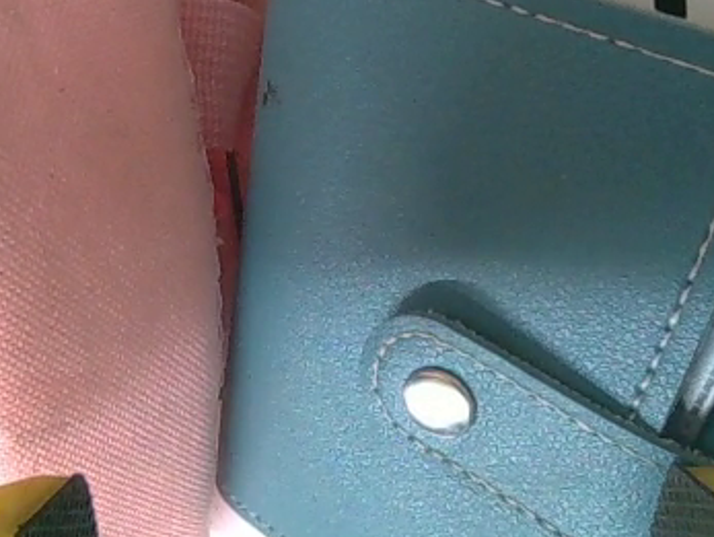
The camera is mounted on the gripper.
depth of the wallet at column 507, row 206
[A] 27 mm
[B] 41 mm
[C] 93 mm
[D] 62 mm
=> C
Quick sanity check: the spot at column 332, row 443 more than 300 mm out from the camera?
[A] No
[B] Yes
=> A
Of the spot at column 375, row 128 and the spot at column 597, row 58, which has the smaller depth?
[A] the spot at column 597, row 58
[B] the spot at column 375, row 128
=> A
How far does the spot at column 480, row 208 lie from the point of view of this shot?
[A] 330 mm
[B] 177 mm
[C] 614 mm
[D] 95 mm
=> D
